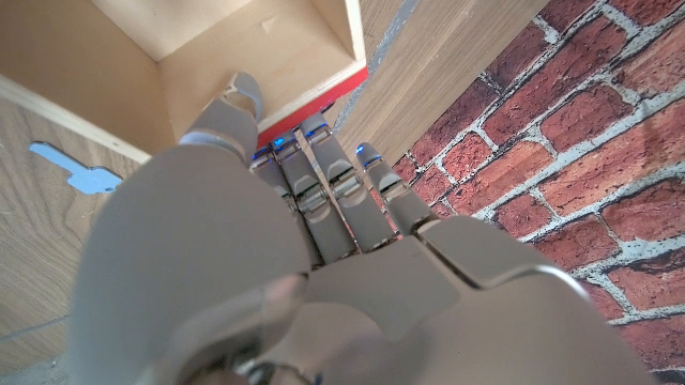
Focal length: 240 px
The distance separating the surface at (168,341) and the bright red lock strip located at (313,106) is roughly 119 mm.
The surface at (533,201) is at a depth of 408 mm.
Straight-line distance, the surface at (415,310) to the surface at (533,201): 469 mm.
